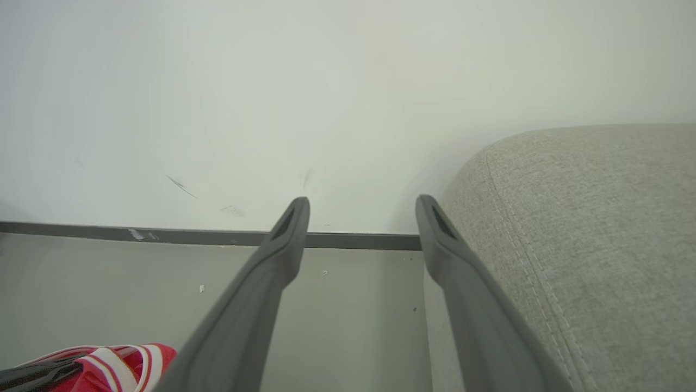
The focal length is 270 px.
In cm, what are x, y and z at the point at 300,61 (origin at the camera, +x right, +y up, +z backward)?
(-5.8, 18.5, -32.3)

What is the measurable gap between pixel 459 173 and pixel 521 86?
159 mm

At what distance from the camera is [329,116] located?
1.206ft

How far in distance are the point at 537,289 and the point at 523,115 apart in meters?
0.288

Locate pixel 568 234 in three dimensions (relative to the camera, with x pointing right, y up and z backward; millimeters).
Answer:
(122, -11, -146)

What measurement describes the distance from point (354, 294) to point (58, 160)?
1.970 feet

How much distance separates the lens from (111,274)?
575 mm

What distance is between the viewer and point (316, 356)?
1.419ft

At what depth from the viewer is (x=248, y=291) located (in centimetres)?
7.2

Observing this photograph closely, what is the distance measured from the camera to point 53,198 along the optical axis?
54.5 cm

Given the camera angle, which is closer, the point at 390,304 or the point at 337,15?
the point at 337,15

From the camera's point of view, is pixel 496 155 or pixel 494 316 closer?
pixel 494 316

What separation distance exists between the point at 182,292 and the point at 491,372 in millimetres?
612

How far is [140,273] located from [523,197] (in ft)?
2.332

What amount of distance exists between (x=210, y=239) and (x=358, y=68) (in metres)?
0.469

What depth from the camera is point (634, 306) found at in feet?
0.364

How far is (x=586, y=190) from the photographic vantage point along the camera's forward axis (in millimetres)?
161

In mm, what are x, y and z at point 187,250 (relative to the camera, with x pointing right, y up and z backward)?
(-370, -81, -609)

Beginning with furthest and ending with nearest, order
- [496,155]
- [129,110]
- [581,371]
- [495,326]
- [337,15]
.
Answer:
[129,110] → [337,15] → [496,155] → [581,371] → [495,326]

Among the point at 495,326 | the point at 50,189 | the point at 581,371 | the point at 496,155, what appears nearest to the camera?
the point at 495,326

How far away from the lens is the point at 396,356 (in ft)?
1.389

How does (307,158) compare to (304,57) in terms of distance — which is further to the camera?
(307,158)

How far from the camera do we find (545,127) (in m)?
0.345
